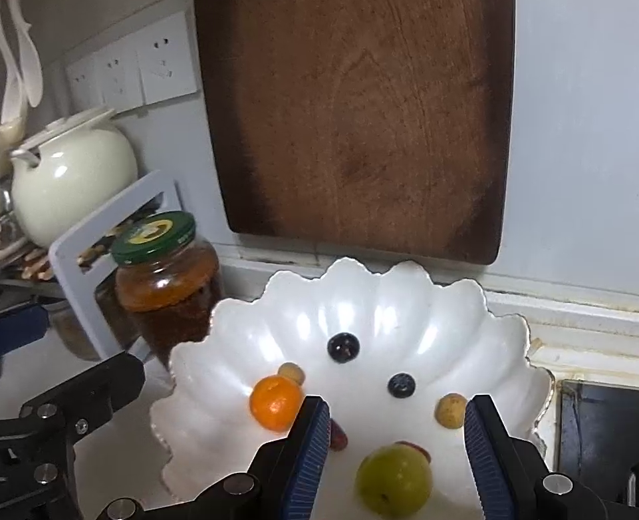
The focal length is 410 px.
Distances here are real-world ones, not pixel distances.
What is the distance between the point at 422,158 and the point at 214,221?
0.901ft

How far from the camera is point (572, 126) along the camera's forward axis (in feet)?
0.840

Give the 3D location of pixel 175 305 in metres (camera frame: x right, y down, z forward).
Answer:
(-0.125, 0.037, 0.336)

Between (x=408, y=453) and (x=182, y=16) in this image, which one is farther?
(x=182, y=16)

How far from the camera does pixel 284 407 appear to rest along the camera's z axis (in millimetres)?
298

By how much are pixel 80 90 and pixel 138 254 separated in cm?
33.3

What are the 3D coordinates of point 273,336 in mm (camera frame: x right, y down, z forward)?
(-43, 70, 375)

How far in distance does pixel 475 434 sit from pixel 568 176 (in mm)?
262

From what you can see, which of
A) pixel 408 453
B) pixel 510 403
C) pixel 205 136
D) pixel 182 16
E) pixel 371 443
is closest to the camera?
pixel 408 453

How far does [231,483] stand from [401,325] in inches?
12.11

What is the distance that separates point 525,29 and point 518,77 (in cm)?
3.9

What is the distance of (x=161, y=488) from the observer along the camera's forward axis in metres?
0.285

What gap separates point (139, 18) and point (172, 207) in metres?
0.228

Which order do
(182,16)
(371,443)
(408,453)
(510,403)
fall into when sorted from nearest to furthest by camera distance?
1. (408,453)
2. (510,403)
3. (371,443)
4. (182,16)

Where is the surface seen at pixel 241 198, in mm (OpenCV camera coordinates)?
(-78, -60, 399)

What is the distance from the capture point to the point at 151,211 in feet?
1.431

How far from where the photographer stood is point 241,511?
7.0 centimetres

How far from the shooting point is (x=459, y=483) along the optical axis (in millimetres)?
235

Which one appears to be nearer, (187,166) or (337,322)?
(337,322)

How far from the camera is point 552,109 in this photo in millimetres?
257

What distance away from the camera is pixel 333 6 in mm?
266

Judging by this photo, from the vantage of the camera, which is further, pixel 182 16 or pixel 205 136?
pixel 205 136

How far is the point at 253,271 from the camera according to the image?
0.470 metres
